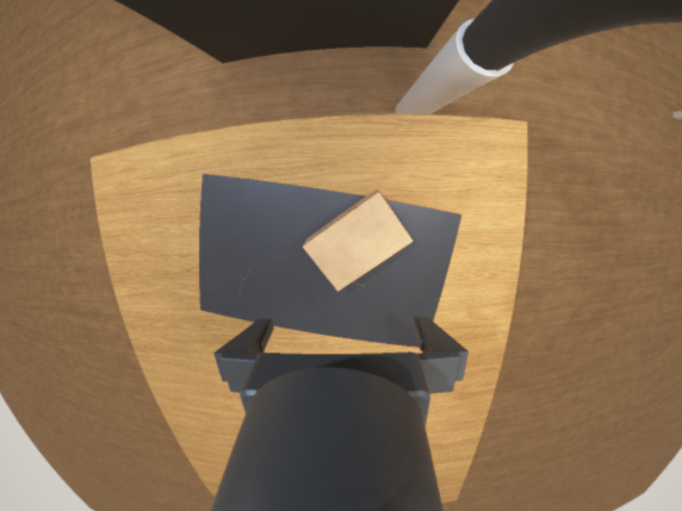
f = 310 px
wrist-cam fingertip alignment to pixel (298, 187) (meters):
0.07 left, then 0.05 up
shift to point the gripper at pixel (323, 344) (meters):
0.04 left, then 0.20 down
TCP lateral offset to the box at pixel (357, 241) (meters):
0.01 right
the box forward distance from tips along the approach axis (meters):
0.22
